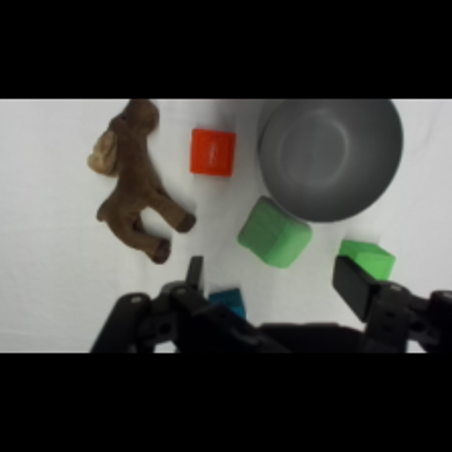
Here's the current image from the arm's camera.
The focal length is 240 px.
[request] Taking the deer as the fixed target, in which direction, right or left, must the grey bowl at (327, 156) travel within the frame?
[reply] left
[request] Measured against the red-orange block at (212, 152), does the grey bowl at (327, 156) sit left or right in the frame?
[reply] right
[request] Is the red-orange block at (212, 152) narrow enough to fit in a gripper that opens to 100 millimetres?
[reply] yes
